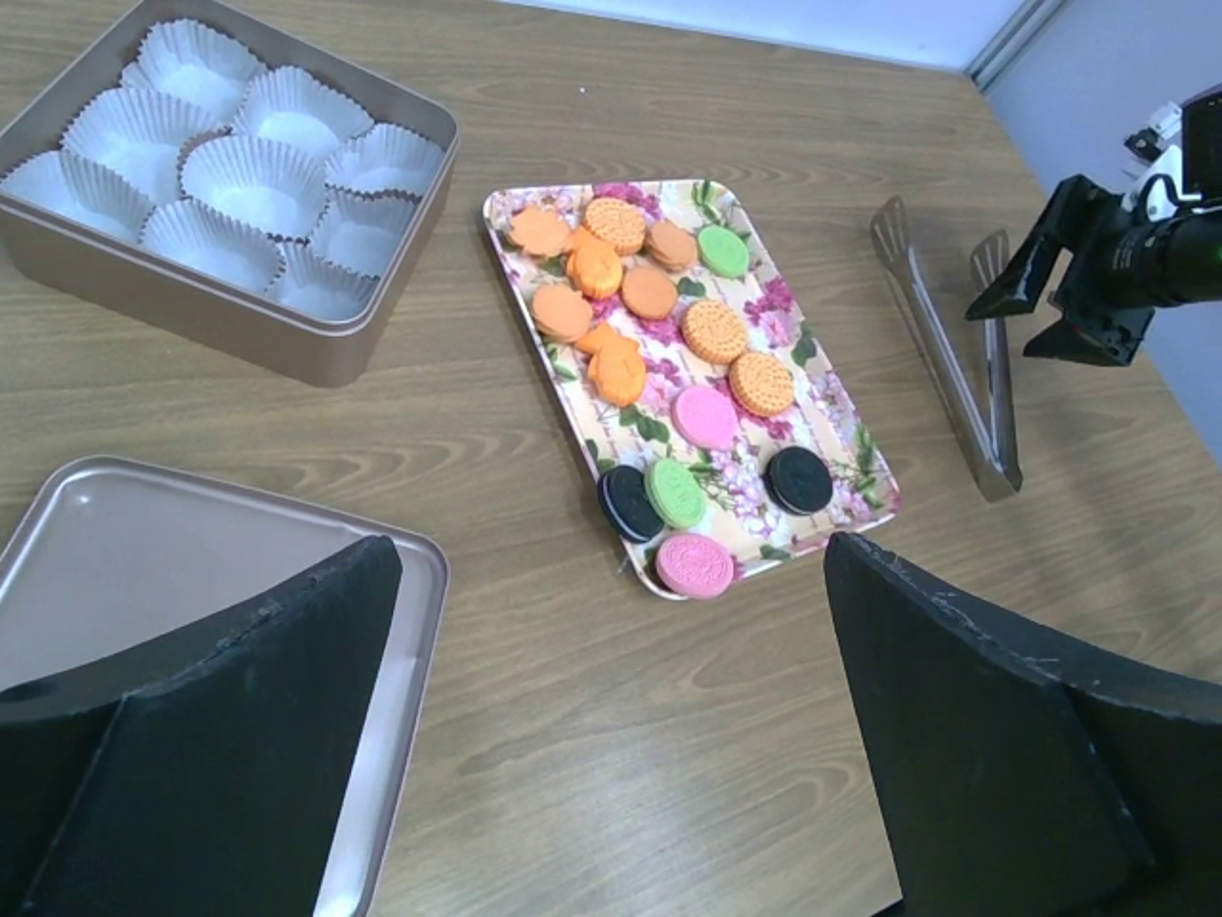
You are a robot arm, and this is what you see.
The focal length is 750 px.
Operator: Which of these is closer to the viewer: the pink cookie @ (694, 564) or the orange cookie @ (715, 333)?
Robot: The pink cookie
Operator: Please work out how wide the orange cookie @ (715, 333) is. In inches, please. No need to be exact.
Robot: 2 in
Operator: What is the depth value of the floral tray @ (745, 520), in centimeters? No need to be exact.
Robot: 47 cm
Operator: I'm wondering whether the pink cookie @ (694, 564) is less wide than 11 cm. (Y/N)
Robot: Y
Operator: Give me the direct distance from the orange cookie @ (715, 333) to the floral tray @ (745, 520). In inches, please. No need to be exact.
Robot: 5 in
